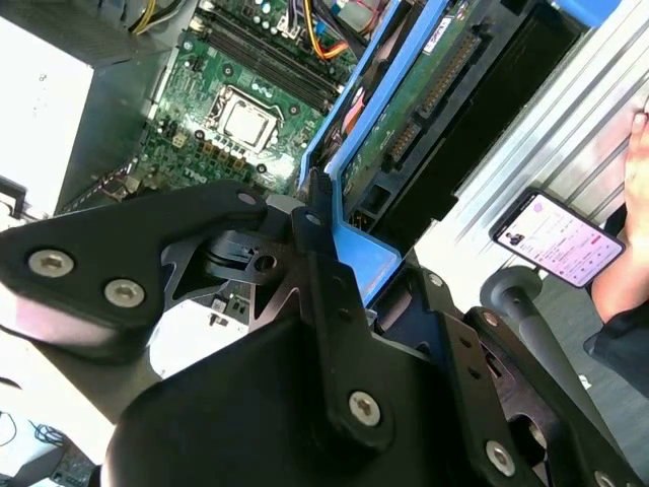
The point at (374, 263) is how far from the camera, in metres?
0.132 metres
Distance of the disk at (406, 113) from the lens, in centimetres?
12.5 centimetres
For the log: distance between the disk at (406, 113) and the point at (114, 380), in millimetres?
105 millimetres
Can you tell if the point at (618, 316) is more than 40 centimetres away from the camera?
yep
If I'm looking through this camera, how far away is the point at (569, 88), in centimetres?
41.4 centimetres
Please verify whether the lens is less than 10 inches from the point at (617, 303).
nope
